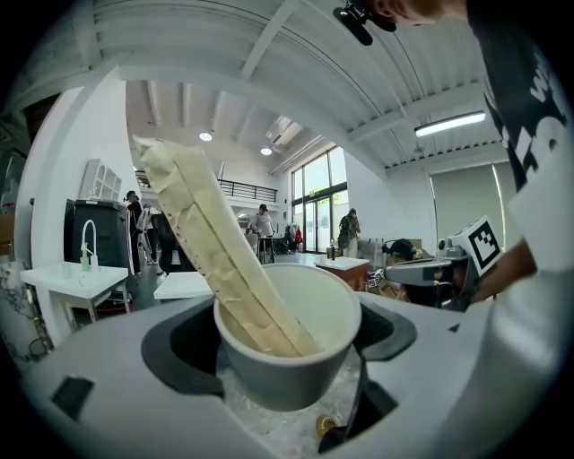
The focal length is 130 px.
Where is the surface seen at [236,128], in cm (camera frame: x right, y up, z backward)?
(-229.8, 461.6, -515.6)

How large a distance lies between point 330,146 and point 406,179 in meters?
3.357

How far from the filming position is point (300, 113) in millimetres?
1409

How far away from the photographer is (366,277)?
3.670 ft

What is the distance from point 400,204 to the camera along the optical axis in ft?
9.138

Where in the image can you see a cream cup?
(287, 362)

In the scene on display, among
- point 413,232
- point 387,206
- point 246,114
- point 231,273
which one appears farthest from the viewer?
point 246,114

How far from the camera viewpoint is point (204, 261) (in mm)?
58

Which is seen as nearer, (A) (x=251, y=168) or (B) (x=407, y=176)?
(B) (x=407, y=176)

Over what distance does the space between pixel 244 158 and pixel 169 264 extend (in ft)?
22.407

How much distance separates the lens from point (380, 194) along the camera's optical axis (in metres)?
3.199

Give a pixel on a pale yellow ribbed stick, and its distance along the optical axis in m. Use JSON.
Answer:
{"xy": [215, 242], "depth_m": 0.061}

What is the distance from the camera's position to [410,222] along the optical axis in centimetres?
258.4

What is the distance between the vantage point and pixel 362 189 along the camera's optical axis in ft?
11.921

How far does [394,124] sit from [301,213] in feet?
16.796

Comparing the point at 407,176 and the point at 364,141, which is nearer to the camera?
the point at 364,141

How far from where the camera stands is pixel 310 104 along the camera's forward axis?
1.441 meters

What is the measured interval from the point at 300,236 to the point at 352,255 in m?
3.163

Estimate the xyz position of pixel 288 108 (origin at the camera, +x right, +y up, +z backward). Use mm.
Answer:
(22, 1483, -1342)
